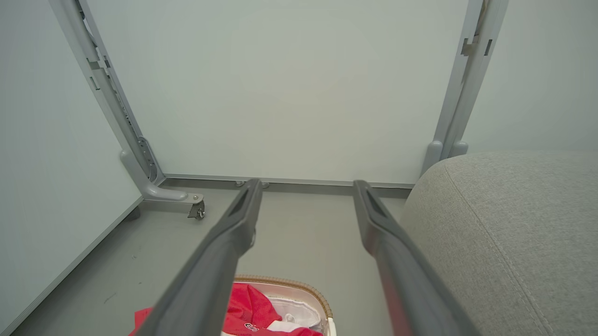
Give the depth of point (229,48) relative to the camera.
554 millimetres
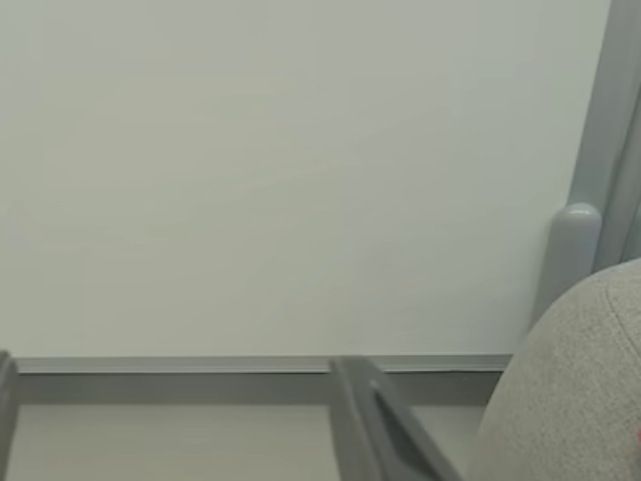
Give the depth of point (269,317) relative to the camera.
700 millimetres
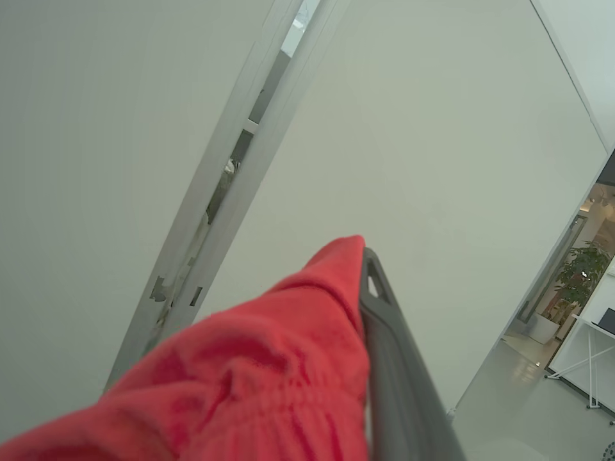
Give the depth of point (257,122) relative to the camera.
404 millimetres
